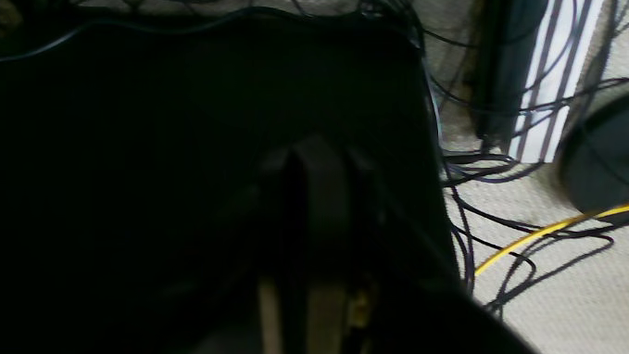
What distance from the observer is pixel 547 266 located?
2.789ft

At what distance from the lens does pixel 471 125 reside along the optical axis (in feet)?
2.306

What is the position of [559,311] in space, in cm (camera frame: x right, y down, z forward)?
(44.8, 24.7, 90.4)

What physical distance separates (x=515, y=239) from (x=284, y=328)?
79.8 cm

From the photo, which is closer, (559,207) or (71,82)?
(71,82)

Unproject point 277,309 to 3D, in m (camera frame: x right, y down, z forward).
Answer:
(-0.007, 0.025, 0.094)

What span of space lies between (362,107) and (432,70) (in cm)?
24.4

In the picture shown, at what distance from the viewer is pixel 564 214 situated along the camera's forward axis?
0.792 m

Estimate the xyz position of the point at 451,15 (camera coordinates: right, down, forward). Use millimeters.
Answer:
(169, -198, 637)

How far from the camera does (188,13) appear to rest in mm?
665

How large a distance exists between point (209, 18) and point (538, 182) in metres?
0.528

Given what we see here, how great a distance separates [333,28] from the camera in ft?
2.036

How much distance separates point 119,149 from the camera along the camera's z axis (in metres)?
0.411

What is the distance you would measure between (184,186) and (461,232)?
553 millimetres

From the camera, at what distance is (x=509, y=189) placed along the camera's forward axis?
2.552ft

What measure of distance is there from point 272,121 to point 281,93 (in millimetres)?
52

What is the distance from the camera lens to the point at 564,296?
882 mm

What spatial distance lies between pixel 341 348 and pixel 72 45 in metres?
0.557

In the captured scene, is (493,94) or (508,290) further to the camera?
(508,290)

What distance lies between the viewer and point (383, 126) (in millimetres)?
442
